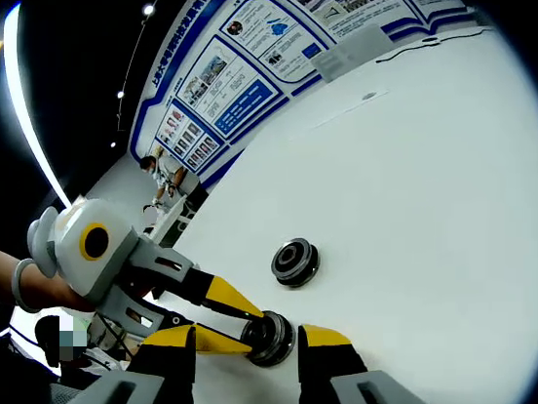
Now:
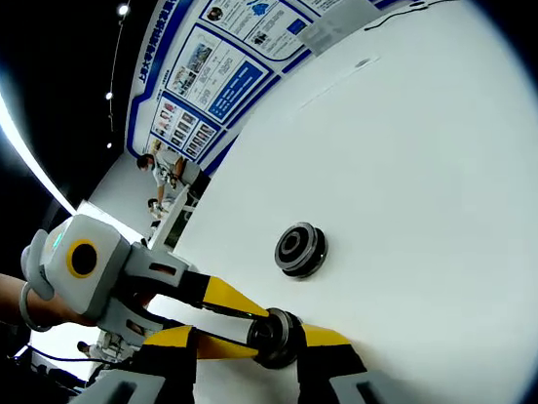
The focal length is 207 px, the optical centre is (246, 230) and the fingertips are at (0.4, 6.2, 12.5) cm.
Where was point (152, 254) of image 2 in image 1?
[159, 248]
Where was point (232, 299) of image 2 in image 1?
[233, 298]
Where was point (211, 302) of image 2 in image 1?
[213, 299]
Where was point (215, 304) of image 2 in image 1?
[217, 302]
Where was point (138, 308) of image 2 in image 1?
[139, 298]
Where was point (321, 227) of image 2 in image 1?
[315, 244]
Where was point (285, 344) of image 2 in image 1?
[276, 343]
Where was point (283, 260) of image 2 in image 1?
[278, 269]
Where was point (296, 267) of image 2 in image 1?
[290, 277]
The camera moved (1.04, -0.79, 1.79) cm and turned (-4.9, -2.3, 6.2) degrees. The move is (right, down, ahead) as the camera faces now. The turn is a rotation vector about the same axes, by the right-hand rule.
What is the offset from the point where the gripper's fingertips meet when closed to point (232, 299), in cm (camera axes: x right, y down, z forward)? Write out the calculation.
Match in image 1: (233, 298)
Lens distortion: small
Corrected for the turn = (233, 298) rotated by (4.9, 2.3, -6.2) degrees = (248, 279)
Disparity in y = 279 − 299 = -20 px
Pixels from centre = 279 − 230 = 49 px
Depth = (focal length × move down − pixels from centre × move ahead) ÷ disparity = (207 × (-0.79) − 49 × 1.79) ÷ (-20) = (-163.53 − 87.71) ÷ (-20) = -251.24 ÷ (-20) = 12.6 cm
Right of the camera = (x − centre x) × depth ÷ focal length = (232 − 246) × 12.6 ÷ 207 = -0.9 cm
Down from the camera = (y − centre y) × depth ÷ focal length = (299 − 230) × 12.6 ÷ 207 = 4.2 cm
From the fingertips = (right, down, depth) − fingertips = (-0.9, 4.2, 12.6) − (0.4, 6.2, 12.5) = (-1.3, -2.0, 0.1) cm
Between the fingers? no
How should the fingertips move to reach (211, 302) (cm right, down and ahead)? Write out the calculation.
Match in image 1: (213, 299)
Lens distortion: small
Corrected for the turn = (213, 299) rotated by (4.9, 2.3, -6.2) degrees = (229, 282)
Disparity in y = 282 − 302 = -20 px
Pixels from centre = 282 − 230 = 52 px
Depth = (focal length × move down − pixels from centre × move ahead) ÷ disparity = (207 × (-0.79) − 52 × 1.79) ÷ (-20) = (-163.53 − 93.08) ÷ (-20) = -256.61 ÷ (-20) = 12.8 cm
Right of the camera ≈ -2.3 cm
Down from the camera ≈ 4.6 cm
From the fingertips = (right, down, depth) − fingertips = (-2.3, 4.6, 12.8) − (0.4, 6.2, 12.5) = (-2.7, -1.6, 0.3) cm
Between the fingers? maybe
